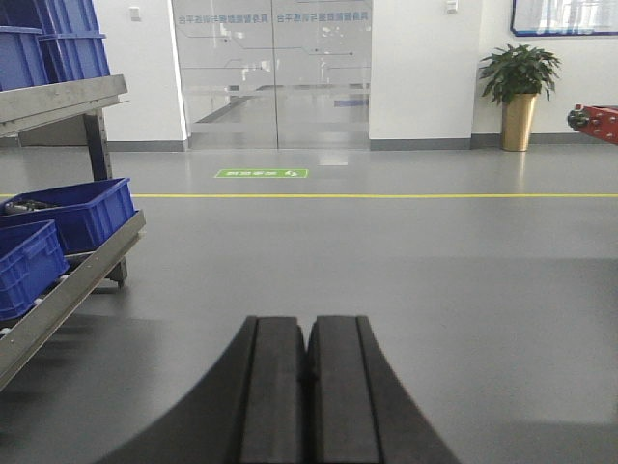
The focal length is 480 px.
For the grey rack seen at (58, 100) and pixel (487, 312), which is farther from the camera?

pixel (487, 312)

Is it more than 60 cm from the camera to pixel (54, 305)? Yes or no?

yes

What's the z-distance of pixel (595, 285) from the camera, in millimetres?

1992 mm

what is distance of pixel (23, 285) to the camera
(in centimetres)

122.6 cm

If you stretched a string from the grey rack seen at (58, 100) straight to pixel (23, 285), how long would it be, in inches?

20.7 in

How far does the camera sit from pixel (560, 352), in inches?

62.5 in

